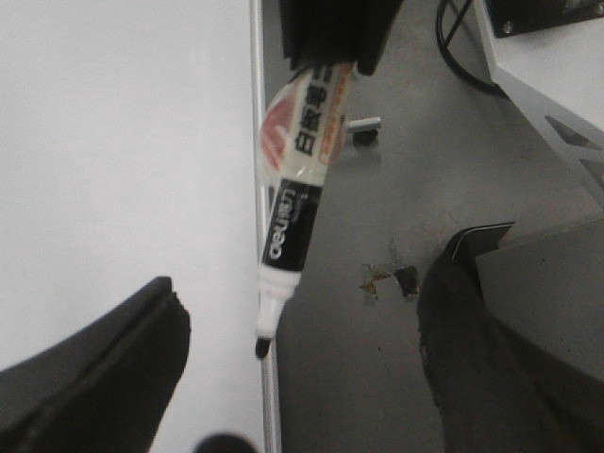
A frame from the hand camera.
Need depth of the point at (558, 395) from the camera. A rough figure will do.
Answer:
0.06 m
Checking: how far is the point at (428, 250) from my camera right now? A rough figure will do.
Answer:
1.02 m
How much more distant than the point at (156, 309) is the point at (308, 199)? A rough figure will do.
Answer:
0.06 m
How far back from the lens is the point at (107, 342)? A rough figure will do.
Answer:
0.08 m
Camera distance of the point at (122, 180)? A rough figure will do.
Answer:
0.35 m
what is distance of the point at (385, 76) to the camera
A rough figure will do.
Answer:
1.16 m
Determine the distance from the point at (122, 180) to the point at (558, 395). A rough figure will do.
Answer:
0.34 m
